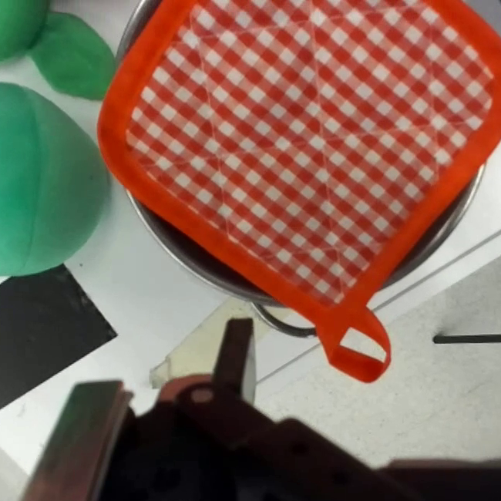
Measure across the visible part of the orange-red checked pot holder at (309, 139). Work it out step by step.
Physical span ≈ 11.2 cm
Edges: (130, 49), (448, 210)
Span in the image = √((448 - 130)² + (210 - 49)²) = 356 px
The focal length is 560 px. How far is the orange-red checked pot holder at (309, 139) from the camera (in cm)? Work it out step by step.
Distance = focal length · physical span / span in the image = 560 · 11.2 / 356 = 17.6 cm
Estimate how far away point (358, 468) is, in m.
0.09
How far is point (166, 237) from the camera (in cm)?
19.4
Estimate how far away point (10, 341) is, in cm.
26.4
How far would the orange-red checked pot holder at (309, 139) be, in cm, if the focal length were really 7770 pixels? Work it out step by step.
Distance = focal length · physical span / span in the image = 7770 · 11.2 / 356 = 244.4 cm
